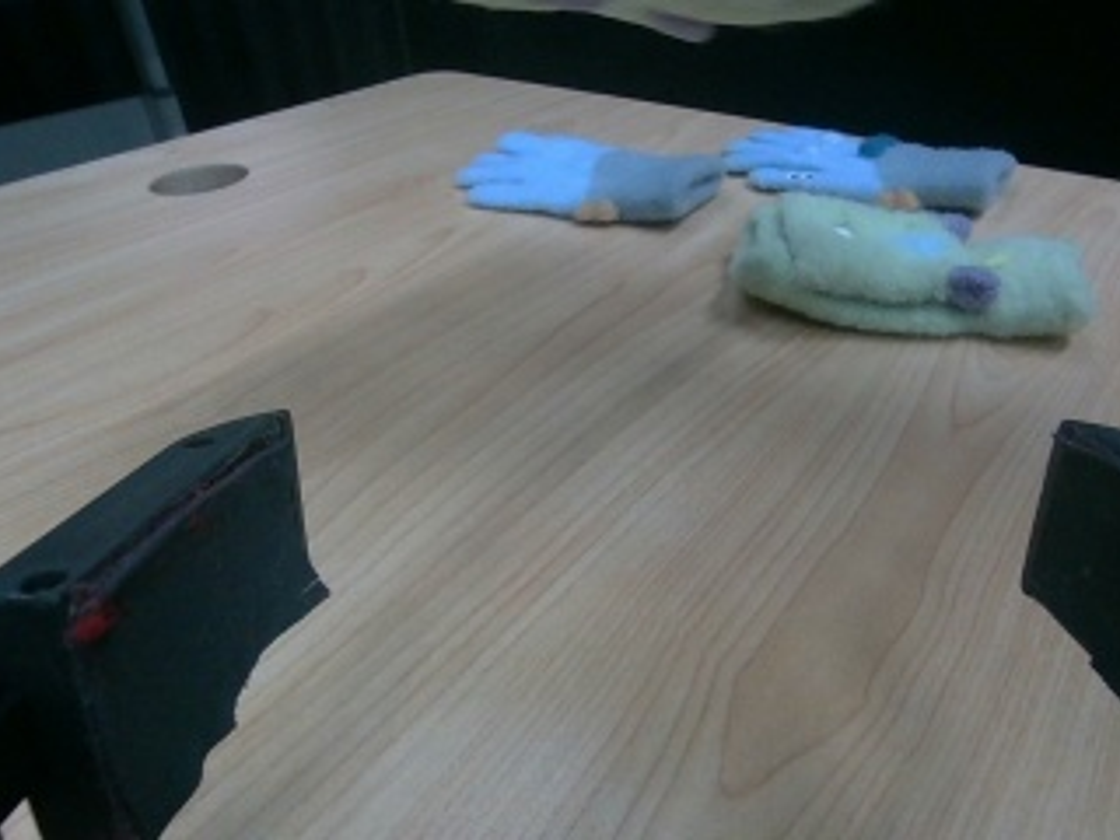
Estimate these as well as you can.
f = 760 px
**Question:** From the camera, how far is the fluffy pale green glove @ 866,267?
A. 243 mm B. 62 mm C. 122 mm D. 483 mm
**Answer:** A

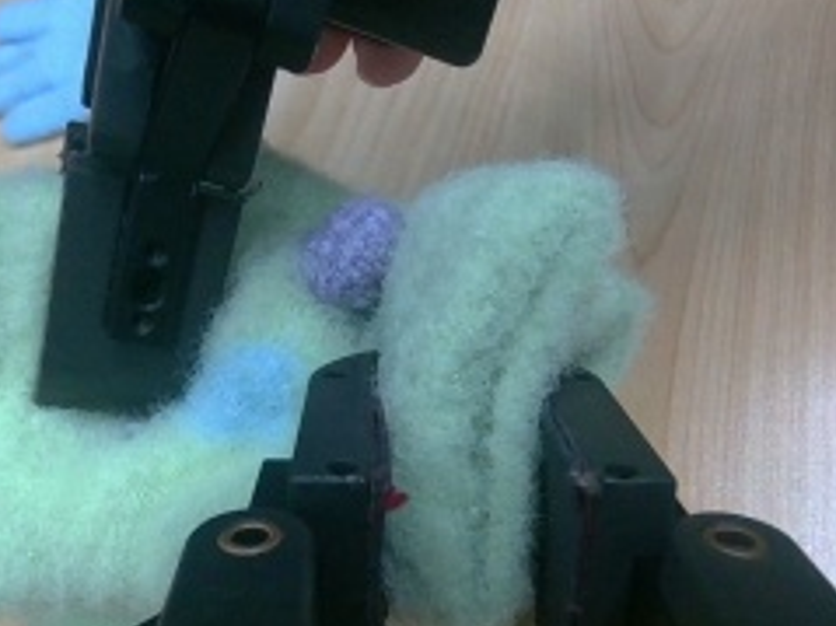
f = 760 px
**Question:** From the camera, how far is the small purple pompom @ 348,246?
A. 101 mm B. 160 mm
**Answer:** A

